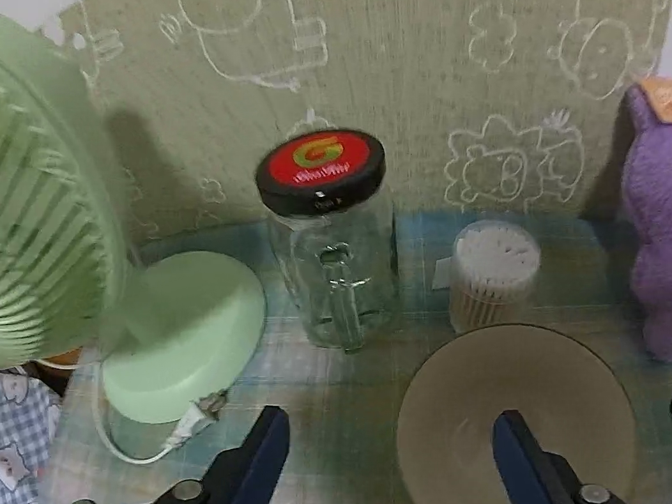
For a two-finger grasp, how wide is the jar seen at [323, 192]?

69 mm

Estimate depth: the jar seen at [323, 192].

179 mm

